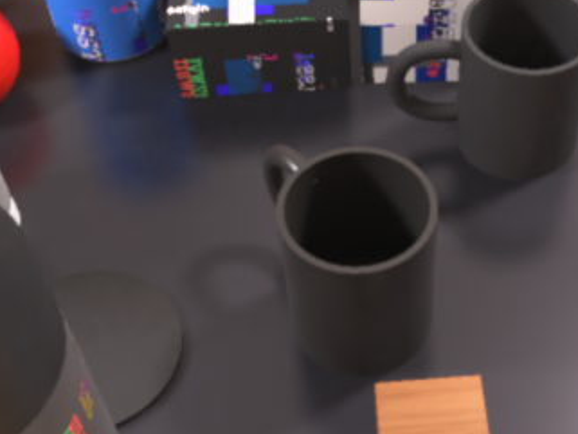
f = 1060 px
Between the point at column 391, row 316 and the point at column 454, row 24, the object deeper in the scene is the point at column 454, row 24.
In the real scene, the mug at column 508, row 101 and the point at column 454, row 24 are separated by 7.5 centimetres, point to point.
In the real scene, the point at column 155, row 386 and the point at column 544, row 83 are separated by 22.5 centimetres, point to point.
From the viewpoint of this photo, the point at column 155, row 386 is 47.9 centimetres away.
